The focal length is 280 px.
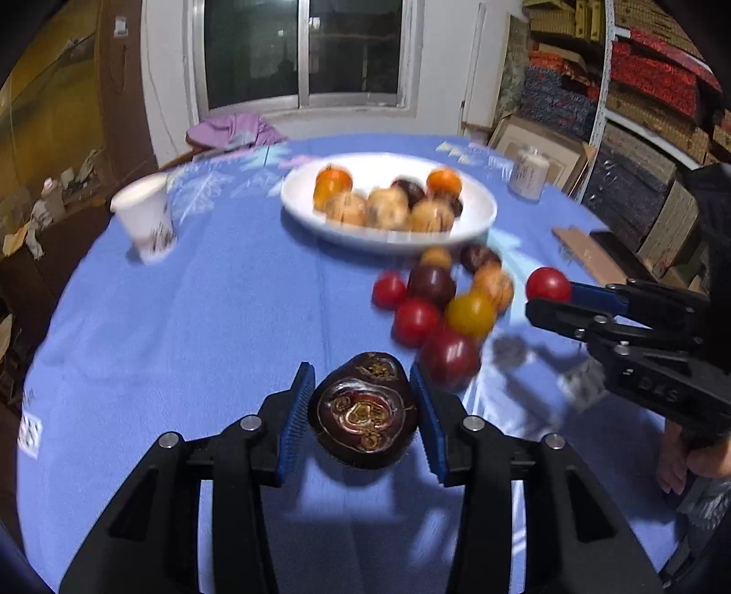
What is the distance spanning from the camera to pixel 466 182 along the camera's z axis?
35.2 cm

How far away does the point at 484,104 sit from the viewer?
1221 millimetres

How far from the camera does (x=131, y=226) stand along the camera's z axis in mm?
220

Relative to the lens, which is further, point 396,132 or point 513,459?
point 396,132

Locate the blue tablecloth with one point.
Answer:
[182, 320]

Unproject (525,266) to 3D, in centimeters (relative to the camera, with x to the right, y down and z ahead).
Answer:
(18.2, -3.8, 27.1)

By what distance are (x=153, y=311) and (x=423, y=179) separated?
0.387m

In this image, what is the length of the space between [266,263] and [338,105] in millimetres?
1404

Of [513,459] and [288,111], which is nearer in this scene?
[513,459]

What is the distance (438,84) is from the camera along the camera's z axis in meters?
1.142

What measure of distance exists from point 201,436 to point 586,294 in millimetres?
255

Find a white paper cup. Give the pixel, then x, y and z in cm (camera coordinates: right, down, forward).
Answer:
[146, 219], at (-22.7, -8.6, 22.4)

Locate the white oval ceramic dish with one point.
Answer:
[475, 228]

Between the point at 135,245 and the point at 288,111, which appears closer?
the point at 135,245

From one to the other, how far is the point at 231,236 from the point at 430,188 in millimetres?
250

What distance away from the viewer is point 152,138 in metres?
0.934

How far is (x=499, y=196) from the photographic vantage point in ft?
1.319

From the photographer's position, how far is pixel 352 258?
0.264 metres

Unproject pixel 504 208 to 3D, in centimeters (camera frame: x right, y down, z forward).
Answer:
(21.8, -14.1, 37.3)

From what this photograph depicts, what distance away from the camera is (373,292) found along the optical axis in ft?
0.701
